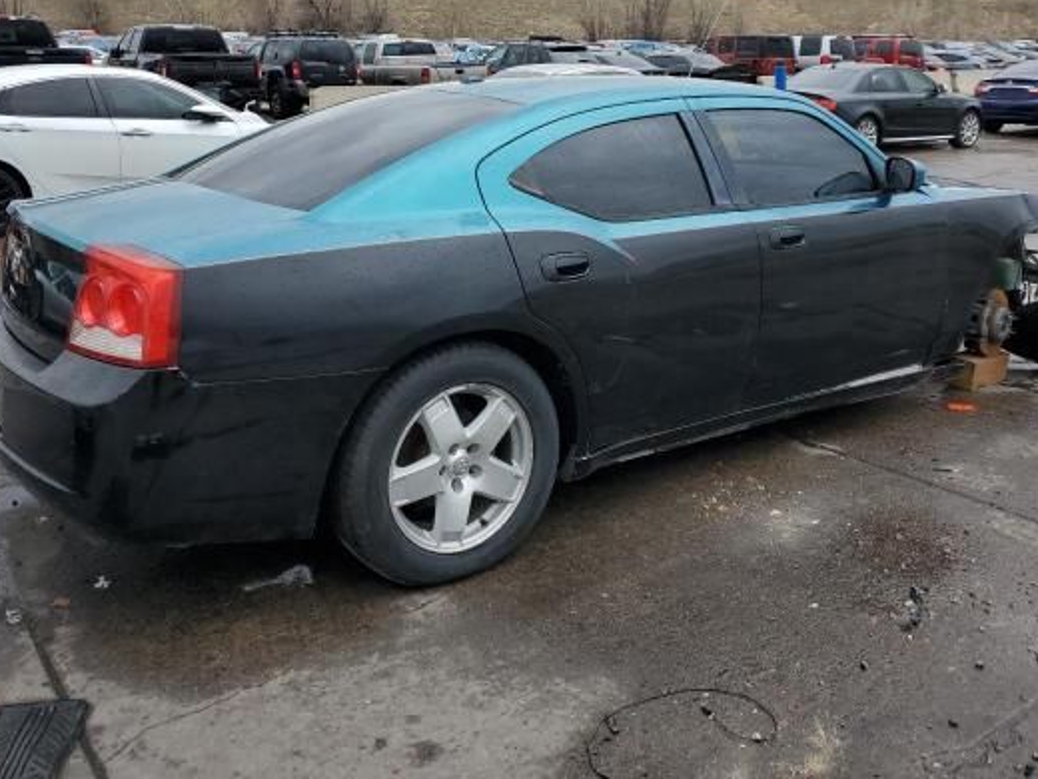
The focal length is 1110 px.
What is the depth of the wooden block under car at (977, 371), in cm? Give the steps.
Opposite edges: (954, 377), (1008, 359)
Real size ≈ 28.1 cm
Apparent size = √((1008 − 954)² + (377 − 359)²) = 57 px
Distance from the camera = focal length × real size / apparent size = 1110 × 28.1 / 57 = 547.2 cm
